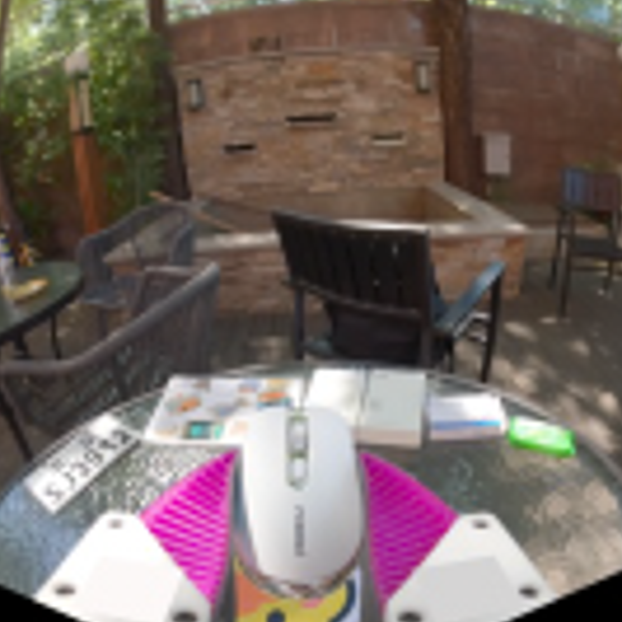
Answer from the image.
Is point (526,516) farther from the camera than point (194,180), or is it the other way around? Tell me briefly.
Answer: Point (194,180) is farther.
Report the depth value at point (549,203). Round it. Tell me briefly.
Answer: Approximately 4.1 m.
What is the distance between the camera and point (334,105)? Round it. Tell me briefly.
Answer: Roughly 3.6 m from the viewpoint.
